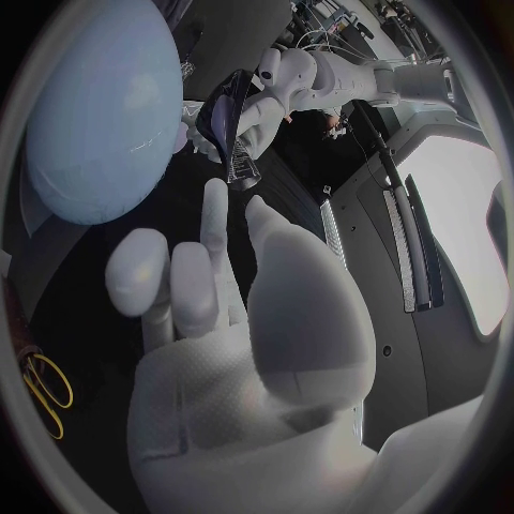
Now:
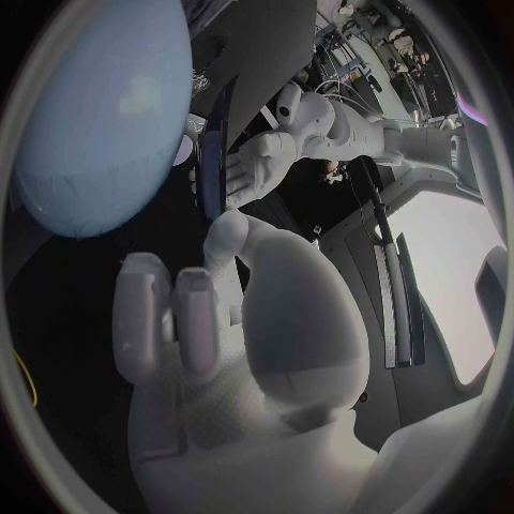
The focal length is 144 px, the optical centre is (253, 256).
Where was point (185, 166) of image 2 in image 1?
[186, 150]
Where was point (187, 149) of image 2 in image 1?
[184, 134]
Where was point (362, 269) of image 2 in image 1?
[376, 222]
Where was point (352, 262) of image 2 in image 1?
[366, 217]
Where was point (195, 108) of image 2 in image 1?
[186, 94]
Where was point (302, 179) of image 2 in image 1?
[305, 141]
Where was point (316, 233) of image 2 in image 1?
[326, 194]
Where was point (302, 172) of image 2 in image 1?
[304, 132]
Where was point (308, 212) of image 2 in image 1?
[316, 173]
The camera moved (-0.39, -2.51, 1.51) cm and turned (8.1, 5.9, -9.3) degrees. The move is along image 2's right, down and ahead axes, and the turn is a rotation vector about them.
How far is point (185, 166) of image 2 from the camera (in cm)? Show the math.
Same point in image 1: (186, 150)
Lens distortion: too large to triangulate
Estimated depth ~ 39.2 cm
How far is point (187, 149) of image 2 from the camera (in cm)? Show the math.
Same point in image 1: (184, 134)
Lens distortion: too large to triangulate
Estimated depth ~ 33.6 cm
